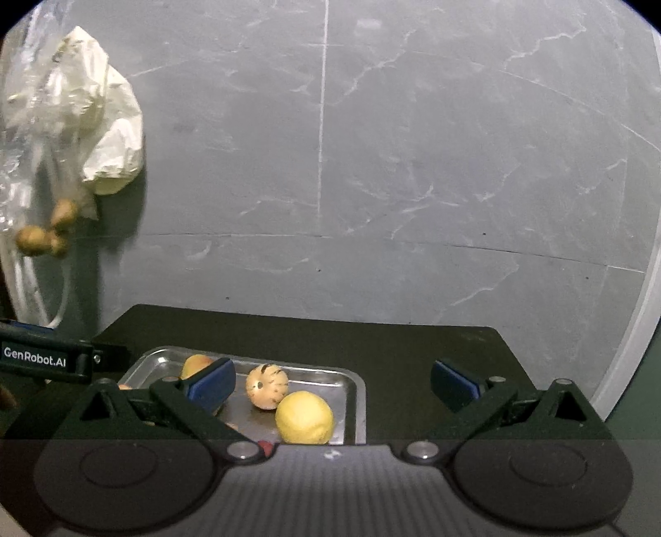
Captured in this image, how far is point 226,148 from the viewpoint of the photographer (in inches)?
15.91

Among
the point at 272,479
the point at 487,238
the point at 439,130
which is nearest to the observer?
the point at 272,479

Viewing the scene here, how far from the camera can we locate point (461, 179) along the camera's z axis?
0.419 metres

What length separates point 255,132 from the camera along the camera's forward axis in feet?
1.301

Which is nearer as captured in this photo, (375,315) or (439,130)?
(439,130)

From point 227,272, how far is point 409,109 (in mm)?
374

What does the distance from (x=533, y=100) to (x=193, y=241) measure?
1.977 feet

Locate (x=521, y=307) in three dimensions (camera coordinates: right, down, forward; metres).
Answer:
(0.335, 0.028, 0.495)

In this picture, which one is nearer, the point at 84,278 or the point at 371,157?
the point at 371,157

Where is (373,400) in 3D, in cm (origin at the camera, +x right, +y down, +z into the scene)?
(4.0, 12.4, 33.8)

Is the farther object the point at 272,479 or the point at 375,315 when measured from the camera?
the point at 375,315

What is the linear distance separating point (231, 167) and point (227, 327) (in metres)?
0.247

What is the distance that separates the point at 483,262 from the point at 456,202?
109 mm

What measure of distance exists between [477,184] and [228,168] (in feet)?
1.245

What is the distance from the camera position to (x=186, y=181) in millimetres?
423

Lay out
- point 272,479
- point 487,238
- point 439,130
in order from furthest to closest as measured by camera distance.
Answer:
point 487,238, point 439,130, point 272,479

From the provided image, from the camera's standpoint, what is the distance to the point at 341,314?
0.502 meters

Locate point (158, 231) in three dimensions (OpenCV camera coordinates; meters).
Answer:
(-0.310, -0.105, 0.457)

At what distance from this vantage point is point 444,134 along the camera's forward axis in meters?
0.393

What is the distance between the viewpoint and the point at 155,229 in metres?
0.456

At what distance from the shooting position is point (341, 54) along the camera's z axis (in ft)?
1.132

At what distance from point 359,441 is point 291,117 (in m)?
0.420

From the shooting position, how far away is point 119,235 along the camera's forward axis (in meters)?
0.462
